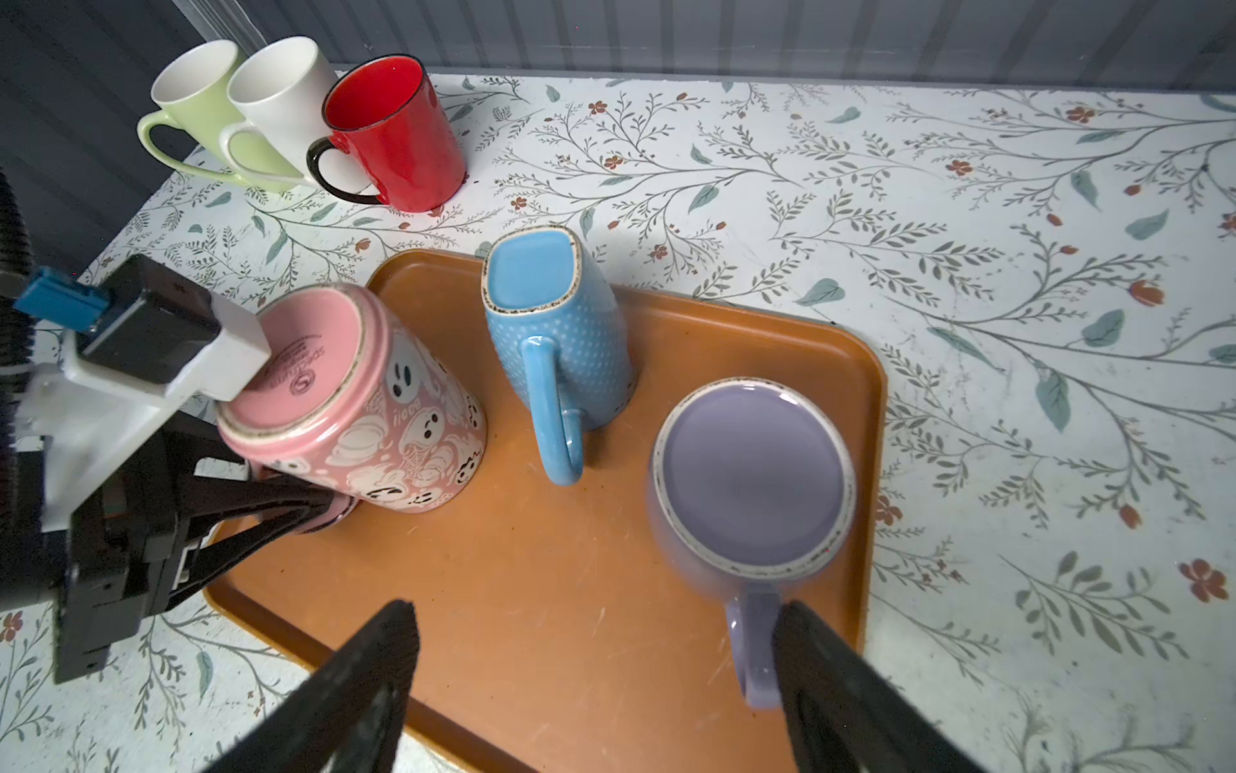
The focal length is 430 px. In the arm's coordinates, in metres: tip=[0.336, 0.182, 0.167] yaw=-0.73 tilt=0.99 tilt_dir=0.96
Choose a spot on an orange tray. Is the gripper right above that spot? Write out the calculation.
Orange tray: at (577, 669)
Spot straight below the gripper: (643, 629)
Error right in the image ~ -0.036 m
Error up in the image ~ -0.017 m
Image right, in the arm's axes = (cos(yaw), sin(yaw)) = (cos(-0.73), sin(-0.73)) = (0.745, -0.667)
Image up, in the arm's axes = (-sin(yaw), cos(yaw)) = (0.667, 0.745)
Move = error right * image right + error up * image up = -0.036 * (0.745, -0.667) + (-0.017) * (0.667, 0.745) = (-0.038, 0.011) m
New position = tip + move = (0.336, 0.182) + (-0.038, 0.011) = (0.298, 0.193) m
Distance to move = sqrt((-0.038)**2 + 0.011**2) = 0.040 m
Lined up (within 0.02 m)? 0.040 >= 0.02, so no
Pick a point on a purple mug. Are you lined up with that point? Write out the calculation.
Purple mug: at (753, 471)
Spot straight below the gripper: (643, 629)
Error right in the image ~ 0.052 m
Error up in the image ~ 0.050 m
Image right, in the arm's axes = (cos(yaw), sin(yaw)) = (cos(-0.73), sin(-0.73)) = (0.745, -0.667)
Image up, in the arm's axes = (-sin(yaw), cos(yaw)) = (0.667, 0.745)
Move = error right * image right + error up * image up = 0.052 * (0.745, -0.667) + 0.050 * (0.667, 0.745) = (0.072, 0.003) m
New position = tip + move = (0.336, 0.182) + (0.072, 0.003) = (0.408, 0.185) m
Distance to move = sqrt(0.072**2 + 0.003**2) = 0.072 m
Lined up (within 0.02 m)? 0.072 >= 0.02, so no
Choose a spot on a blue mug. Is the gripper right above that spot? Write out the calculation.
Blue mug: at (555, 320)
Spot straight below the gripper: (643, 629)
Error right in the image ~ -0.025 m
Error up in the image ~ 0.115 m
Image right, in the arm's axes = (cos(yaw), sin(yaw)) = (cos(-0.73), sin(-0.73)) = (0.745, -0.667)
Image up, in the arm's axes = (-sin(yaw), cos(yaw)) = (0.667, 0.745)
Move = error right * image right + error up * image up = -0.025 * (0.745, -0.667) + 0.115 * (0.667, 0.745) = (0.058, 0.102) m
New position = tip + move = (0.336, 0.182) + (0.058, 0.102) = (0.394, 0.284) m
Distance to move = sqrt(0.058**2 + 0.102**2) = 0.117 m
Lined up (within 0.02 m)? 0.117 >= 0.02, so no
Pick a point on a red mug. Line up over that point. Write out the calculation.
Red mug: at (414, 133)
Spot straight below the gripper: (643, 629)
Error right in the image ~ -0.156 m
Error up in the image ~ 0.325 m
Image right, in the arm's axes = (cos(yaw), sin(yaw)) = (cos(-0.73), sin(-0.73)) = (0.745, -0.667)
Image up, in the arm's axes = (-sin(yaw), cos(yaw)) = (0.667, 0.745)
Move = error right * image right + error up * image up = -0.156 * (0.745, -0.667) + 0.325 * (0.667, 0.745) = (0.101, 0.346) m
New position = tip + move = (0.336, 0.182) + (0.101, 0.346) = (0.437, 0.528) m
Distance to move = sqrt(0.101**2 + 0.346**2) = 0.360 m
Lined up before moving (within 0.02 m)? 0.360 >= 0.02, so no
